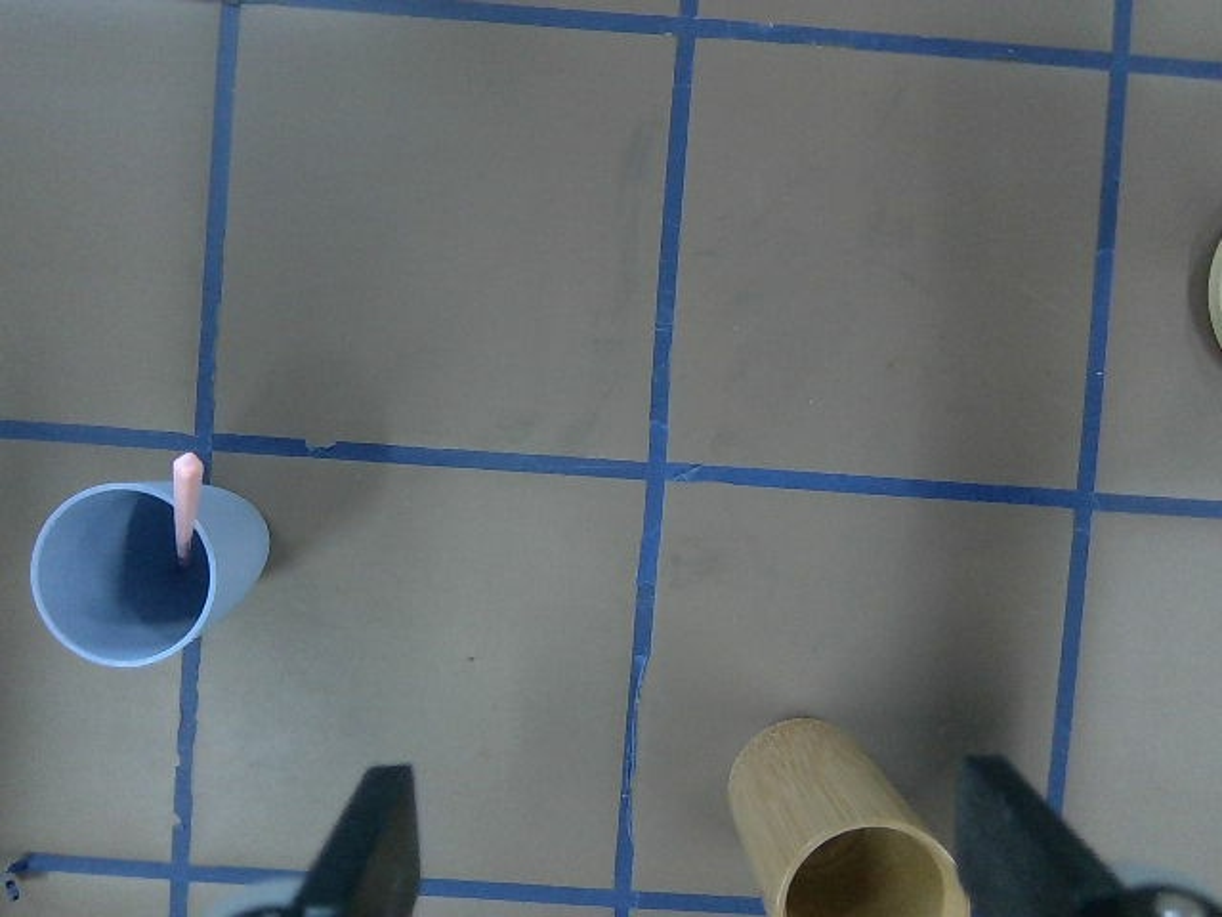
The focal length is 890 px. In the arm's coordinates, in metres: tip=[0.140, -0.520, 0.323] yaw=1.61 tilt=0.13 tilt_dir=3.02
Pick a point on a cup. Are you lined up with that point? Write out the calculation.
Cup: at (117, 597)
Spot straight below the gripper: (627, 578)
Offset right in the image ≈ -0.245 m
Offset up in the image ≈ 0.002 m
Image right, in the arm's axes = (cos(yaw), sin(yaw)) = (cos(1.61), sin(1.61)) = (-0.039, 0.999)
Image up, in the arm's axes = (-sin(yaw), cos(yaw)) = (-0.999, -0.039)
Move = offset right × image right + offset up × image up = -0.245 × (-0.039, 0.999) + 0.002 × (-0.999, -0.039) = (0.008, -0.245) m
Target = tip + move = (0.140, -0.520) + (0.008, -0.245) = (0.148, -0.765) m
Length of the move = √(0.008² + (-0.245)²) = 0.245 m
Lined up (within 0.02 m)? 0.245 ≥ 0.02, so no
